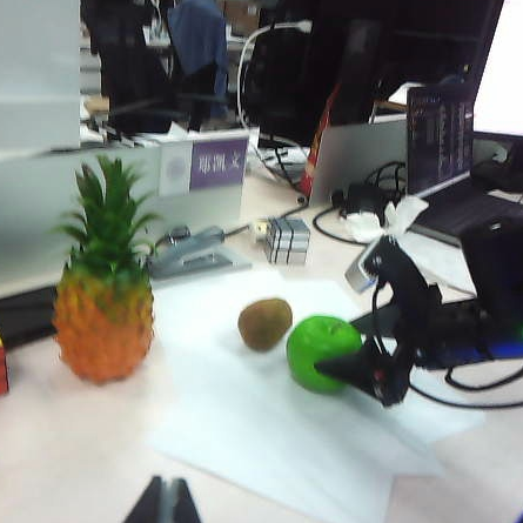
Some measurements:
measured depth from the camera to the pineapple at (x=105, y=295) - 0.496 m
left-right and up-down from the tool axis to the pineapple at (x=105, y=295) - left by 0.102 m and down by 0.179 m
